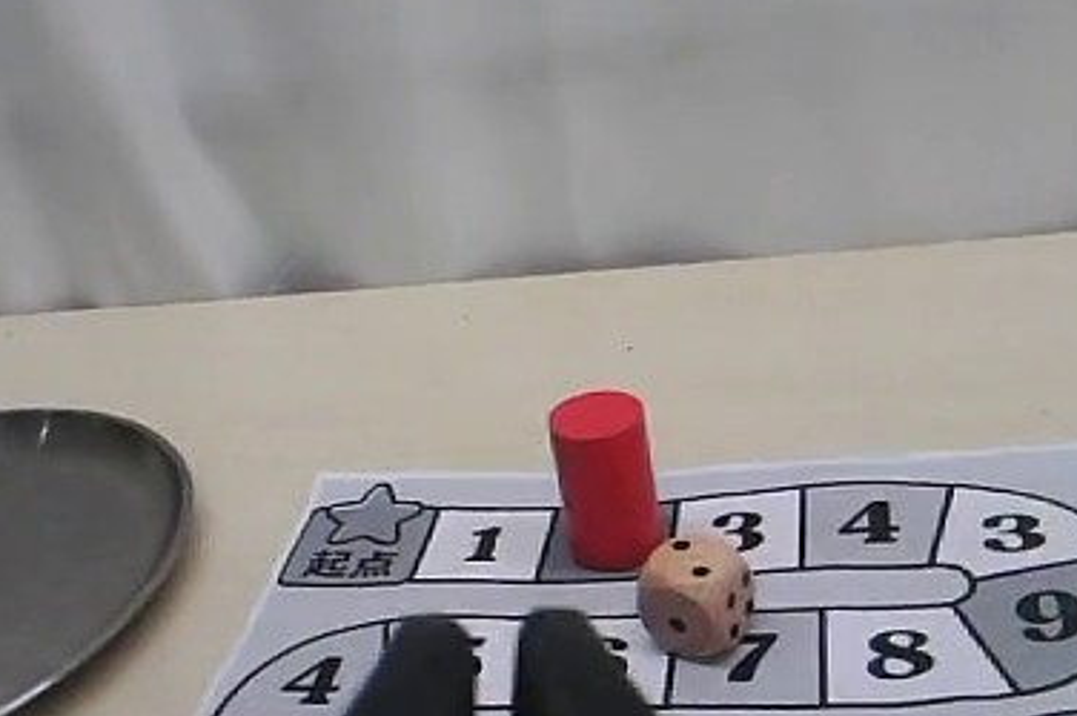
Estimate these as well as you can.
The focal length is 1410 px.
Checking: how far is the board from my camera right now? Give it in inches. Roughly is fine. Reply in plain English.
The board is at a depth of 16 in.
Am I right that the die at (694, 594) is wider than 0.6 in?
Yep.
